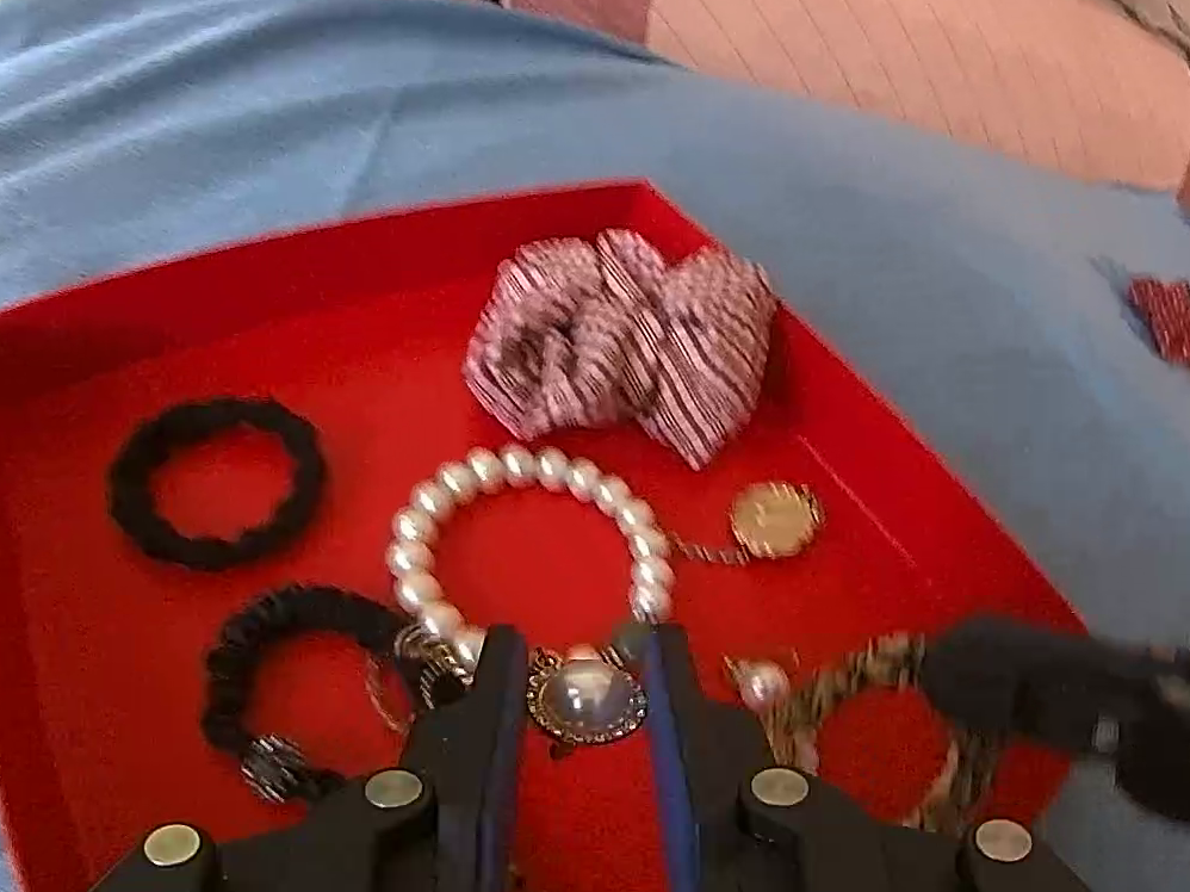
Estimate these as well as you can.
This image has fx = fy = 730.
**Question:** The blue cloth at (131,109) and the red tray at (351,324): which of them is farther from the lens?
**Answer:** the blue cloth

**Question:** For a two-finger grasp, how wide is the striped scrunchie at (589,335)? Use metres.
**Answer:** around 0.08 metres

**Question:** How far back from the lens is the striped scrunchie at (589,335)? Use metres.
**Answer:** around 0.20 metres

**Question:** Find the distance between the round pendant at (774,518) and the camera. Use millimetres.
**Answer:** around 202 millimetres

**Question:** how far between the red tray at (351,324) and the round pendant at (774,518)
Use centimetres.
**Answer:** around 14 centimetres

